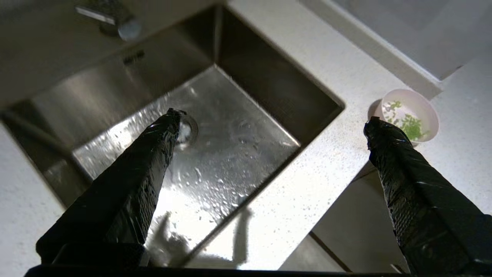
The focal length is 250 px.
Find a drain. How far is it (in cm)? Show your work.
Pixel: (188, 126)
Opposite edges: (185, 148), (190, 116)
Size in pixels = sqrt((190 - 185)**2 + (148 - 116)**2) = 32 px
Physical size ~ 9.0 cm
Depth = focal length * physical size / size in pixels = 250 * 9.0 / 32 = 70.3 cm
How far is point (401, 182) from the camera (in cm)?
9.5
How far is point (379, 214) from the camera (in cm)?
68.0
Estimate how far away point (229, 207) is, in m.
0.616
